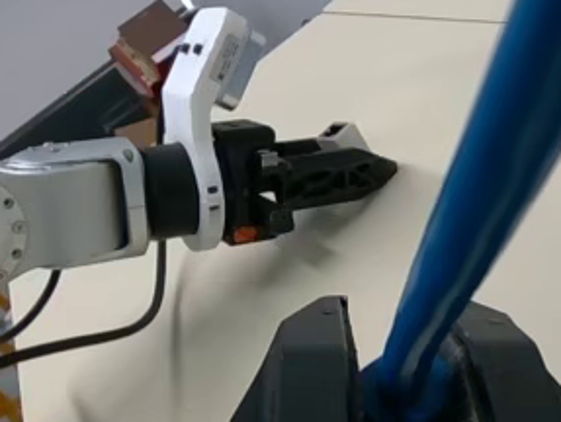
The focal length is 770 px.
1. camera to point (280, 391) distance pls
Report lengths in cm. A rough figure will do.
7 centimeters
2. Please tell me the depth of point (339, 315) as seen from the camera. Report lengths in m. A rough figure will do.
0.08 meters
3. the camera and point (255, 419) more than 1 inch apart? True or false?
True
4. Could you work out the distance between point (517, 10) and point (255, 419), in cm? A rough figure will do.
4 centimeters
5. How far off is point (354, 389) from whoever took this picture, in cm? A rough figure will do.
7 centimeters
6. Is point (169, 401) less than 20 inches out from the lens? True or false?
True
